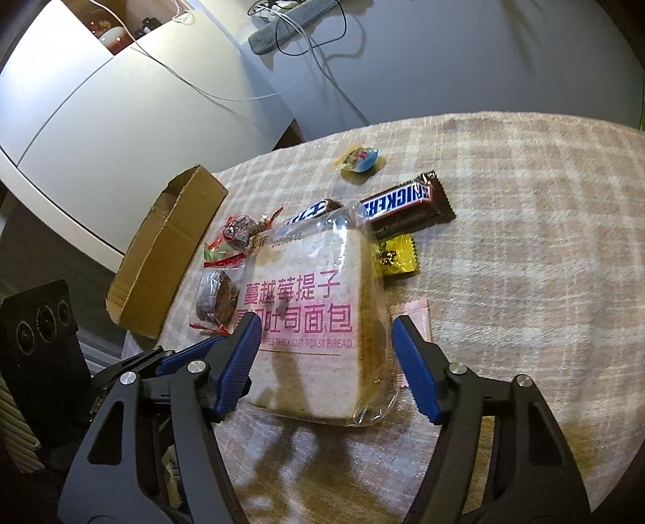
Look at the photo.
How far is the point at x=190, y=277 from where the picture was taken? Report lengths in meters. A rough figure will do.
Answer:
Around 0.29m.
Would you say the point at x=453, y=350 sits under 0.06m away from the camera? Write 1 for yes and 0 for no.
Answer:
0
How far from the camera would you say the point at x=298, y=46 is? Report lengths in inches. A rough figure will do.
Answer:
Close to 19in.
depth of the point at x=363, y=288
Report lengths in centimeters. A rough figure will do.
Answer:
It's 11cm away.
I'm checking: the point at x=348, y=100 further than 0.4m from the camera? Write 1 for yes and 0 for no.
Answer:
1
